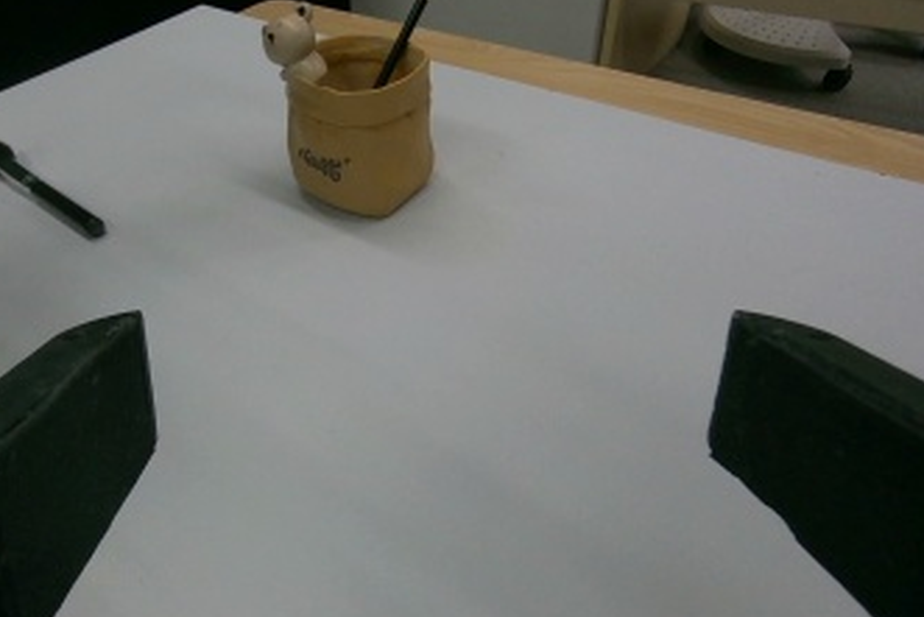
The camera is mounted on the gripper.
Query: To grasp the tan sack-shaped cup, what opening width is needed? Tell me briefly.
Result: Probably around 7.6 cm.
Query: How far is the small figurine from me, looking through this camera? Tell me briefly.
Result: Close to 29.9 cm.
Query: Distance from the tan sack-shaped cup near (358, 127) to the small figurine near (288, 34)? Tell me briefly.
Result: ~5.6 cm
